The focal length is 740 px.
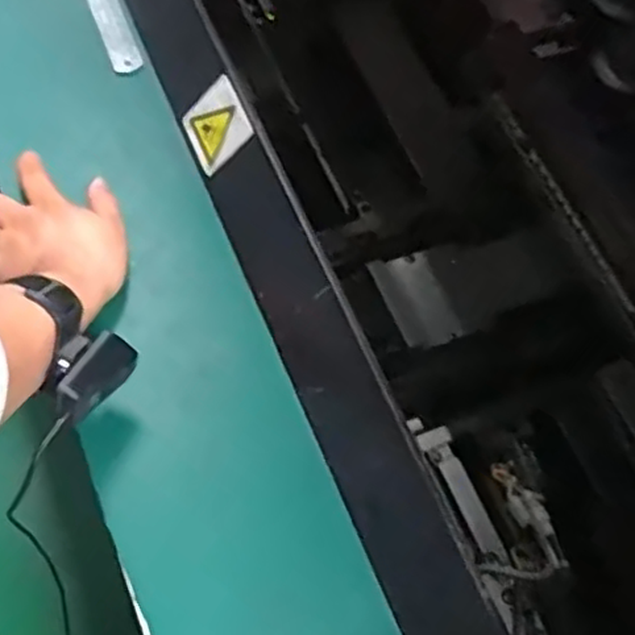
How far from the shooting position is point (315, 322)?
1.786 ft

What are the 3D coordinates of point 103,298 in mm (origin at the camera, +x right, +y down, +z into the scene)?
(-153, -14, 514)

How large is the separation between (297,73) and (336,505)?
681 millimetres

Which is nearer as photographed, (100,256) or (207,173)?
(100,256)

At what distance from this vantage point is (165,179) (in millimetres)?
612

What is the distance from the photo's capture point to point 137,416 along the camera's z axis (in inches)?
20.86

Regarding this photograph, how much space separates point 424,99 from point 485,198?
6.02 inches

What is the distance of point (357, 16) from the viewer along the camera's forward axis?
38.44 inches

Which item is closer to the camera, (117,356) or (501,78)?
(117,356)

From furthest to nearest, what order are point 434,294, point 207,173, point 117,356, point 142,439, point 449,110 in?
point 449,110 → point 434,294 → point 207,173 → point 142,439 → point 117,356

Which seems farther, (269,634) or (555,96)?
(555,96)

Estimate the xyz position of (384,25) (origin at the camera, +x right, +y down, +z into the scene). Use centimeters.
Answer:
(7.2, -35.0, 96.0)

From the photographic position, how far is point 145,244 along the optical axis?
1.903ft

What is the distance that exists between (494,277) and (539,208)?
9.1 centimetres

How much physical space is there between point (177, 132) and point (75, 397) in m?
0.290

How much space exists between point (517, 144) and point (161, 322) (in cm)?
48.9

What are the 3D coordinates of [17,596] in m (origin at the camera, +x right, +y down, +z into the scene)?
(-0.588, 0.550, 1.342)

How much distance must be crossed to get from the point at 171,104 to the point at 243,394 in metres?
0.266

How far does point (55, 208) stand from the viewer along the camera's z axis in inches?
21.24

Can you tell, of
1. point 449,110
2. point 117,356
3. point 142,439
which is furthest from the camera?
point 449,110

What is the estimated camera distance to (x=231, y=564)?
0.504 meters

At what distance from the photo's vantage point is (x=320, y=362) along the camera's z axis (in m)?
0.534

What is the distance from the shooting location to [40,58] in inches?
24.89
